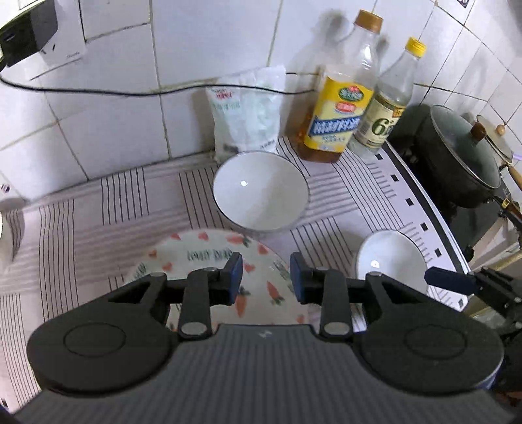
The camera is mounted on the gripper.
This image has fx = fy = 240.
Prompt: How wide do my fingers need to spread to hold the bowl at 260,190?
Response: about 11.7 cm

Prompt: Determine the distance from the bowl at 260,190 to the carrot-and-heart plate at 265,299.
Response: about 15.4 cm

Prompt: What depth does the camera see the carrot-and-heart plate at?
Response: about 24.6 cm

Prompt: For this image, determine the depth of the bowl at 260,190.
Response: about 34.2 cm

